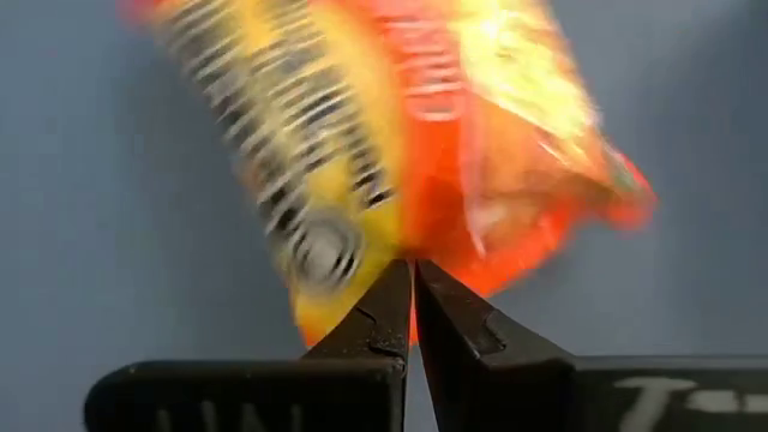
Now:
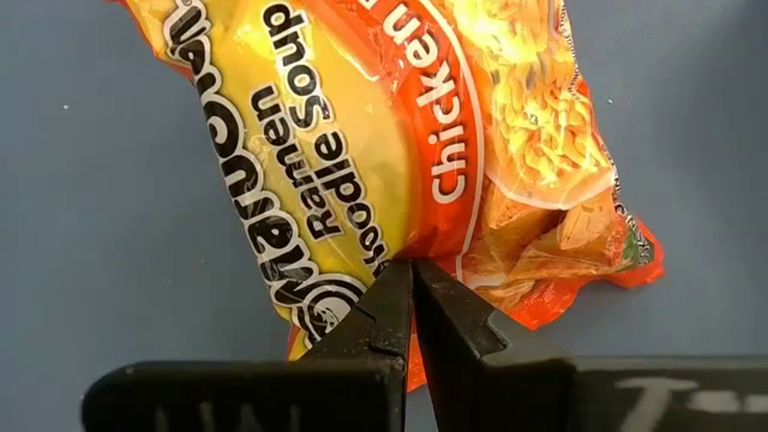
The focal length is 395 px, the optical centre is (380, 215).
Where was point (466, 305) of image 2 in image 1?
on the gripper
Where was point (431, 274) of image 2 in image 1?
on the gripper
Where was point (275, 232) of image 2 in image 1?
moved
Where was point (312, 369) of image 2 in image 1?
on the gripper
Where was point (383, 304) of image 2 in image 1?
on the gripper
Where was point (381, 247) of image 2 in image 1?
moved
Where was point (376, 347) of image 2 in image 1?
on the gripper
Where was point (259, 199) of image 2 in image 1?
moved
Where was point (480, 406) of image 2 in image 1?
on the gripper
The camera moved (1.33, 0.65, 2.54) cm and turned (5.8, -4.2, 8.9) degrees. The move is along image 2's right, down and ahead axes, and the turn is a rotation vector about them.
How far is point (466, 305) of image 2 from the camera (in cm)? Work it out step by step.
In image 1: it moves with the camera, so can't triangulate
Depth ≈ 7.7 cm
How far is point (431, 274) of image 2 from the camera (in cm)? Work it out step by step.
In image 1: it moves with the camera, so can't triangulate
Depth ≈ 9.4 cm
